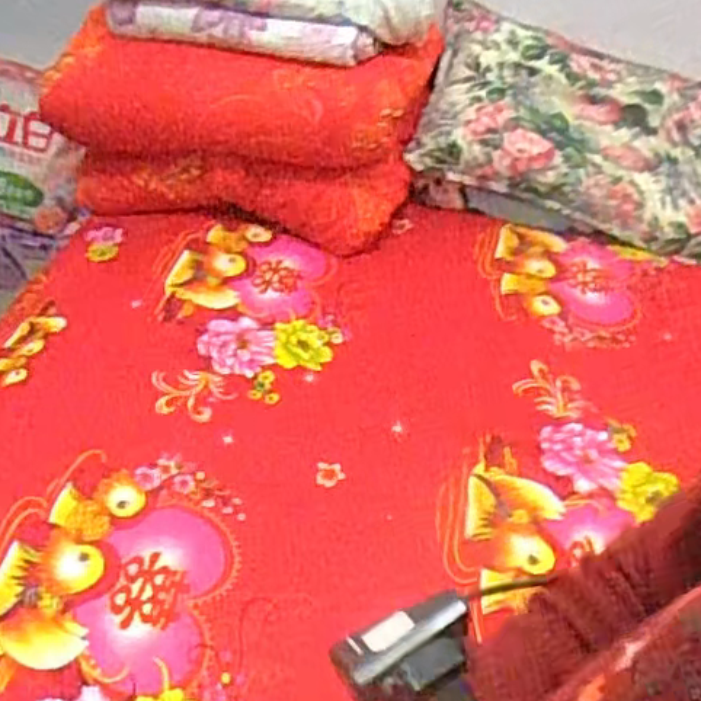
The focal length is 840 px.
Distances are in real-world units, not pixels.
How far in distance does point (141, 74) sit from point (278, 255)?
14.12 inches

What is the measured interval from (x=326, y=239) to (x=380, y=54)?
0.31 metres

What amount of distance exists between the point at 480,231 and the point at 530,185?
0.12m

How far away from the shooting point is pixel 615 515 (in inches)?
41.42

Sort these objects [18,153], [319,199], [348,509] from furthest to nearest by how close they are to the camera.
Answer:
[18,153], [319,199], [348,509]

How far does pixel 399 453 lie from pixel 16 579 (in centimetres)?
48.7

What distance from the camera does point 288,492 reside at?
1.05 m

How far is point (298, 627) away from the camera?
0.92m

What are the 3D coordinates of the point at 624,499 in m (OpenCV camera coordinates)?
(0.350, 0.190, 1.079)

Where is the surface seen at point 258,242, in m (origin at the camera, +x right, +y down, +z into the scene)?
(-0.157, -0.184, 1.426)

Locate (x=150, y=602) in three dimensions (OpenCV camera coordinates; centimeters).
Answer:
(-21.8, 27.6, 92.2)

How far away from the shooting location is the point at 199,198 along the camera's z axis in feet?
4.67

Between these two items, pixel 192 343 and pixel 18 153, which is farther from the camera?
pixel 18 153

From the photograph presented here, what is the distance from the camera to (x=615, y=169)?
1485 millimetres

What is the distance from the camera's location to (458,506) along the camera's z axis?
1.03 m

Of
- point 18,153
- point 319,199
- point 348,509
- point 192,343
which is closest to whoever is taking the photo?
point 348,509

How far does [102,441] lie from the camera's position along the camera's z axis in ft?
3.52

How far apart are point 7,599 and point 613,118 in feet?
4.15

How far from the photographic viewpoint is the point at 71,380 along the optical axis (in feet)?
3.83

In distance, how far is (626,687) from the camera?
240 mm

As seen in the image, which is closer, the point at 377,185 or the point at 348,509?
the point at 348,509

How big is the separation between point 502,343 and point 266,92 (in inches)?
21.11

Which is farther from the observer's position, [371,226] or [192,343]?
[371,226]
